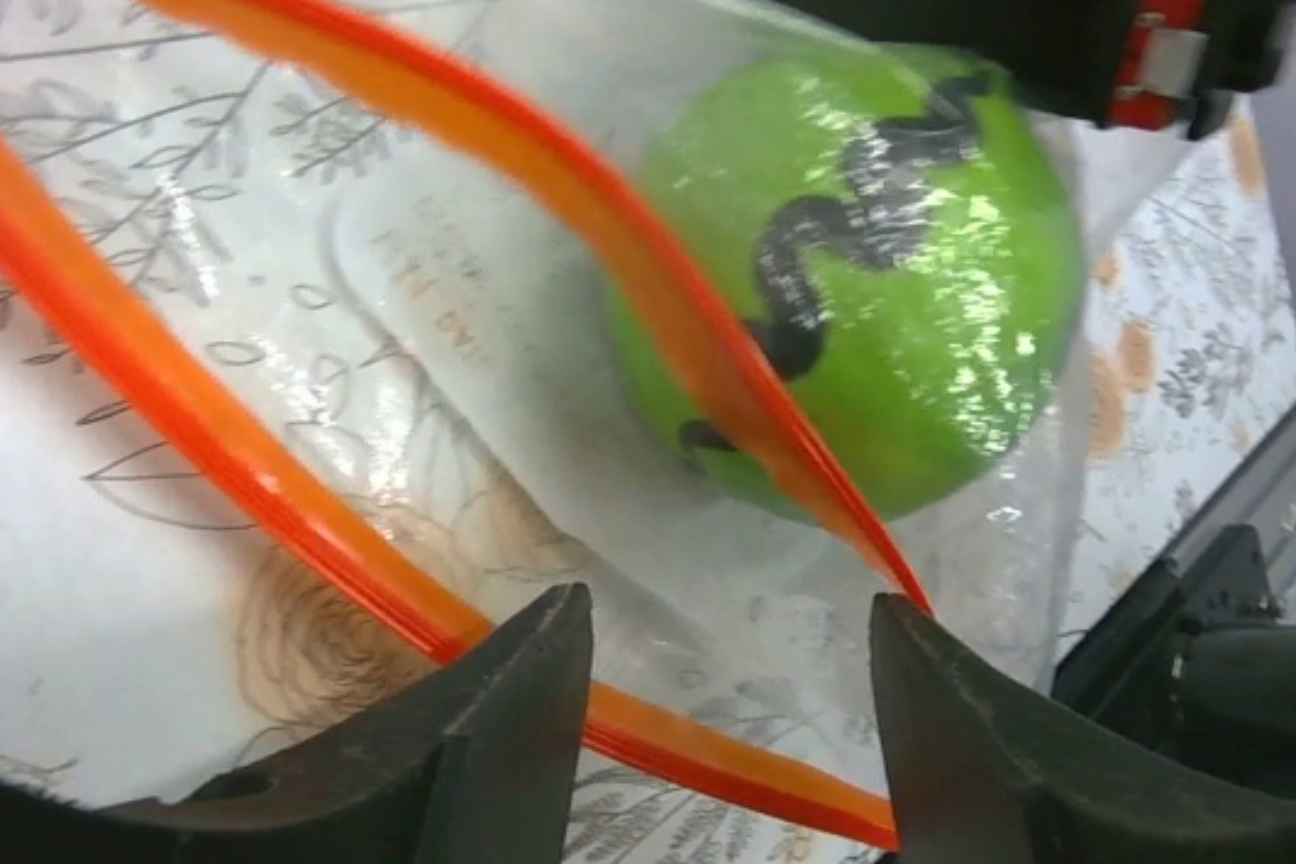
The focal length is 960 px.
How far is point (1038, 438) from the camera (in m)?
0.302
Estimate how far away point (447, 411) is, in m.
0.165
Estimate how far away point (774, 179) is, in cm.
14.5
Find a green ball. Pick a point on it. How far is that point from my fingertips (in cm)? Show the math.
Where the fingertips would meet: pixel (728, 615), depth ≈ 14.9 cm
Green ball: pixel (872, 203), depth ≈ 14.4 cm
Ahead = object depth - fingertip depth = 14.4 - 14.9 = -0.5 cm
Right of the fingertips ≈ 2.2 cm
Down from the fingertips ≈ -6.3 cm
Distance = √(ahead² + right² + down²) = √((-0.5)² + 2.2² + (-6.3)²) = 6.7 cm
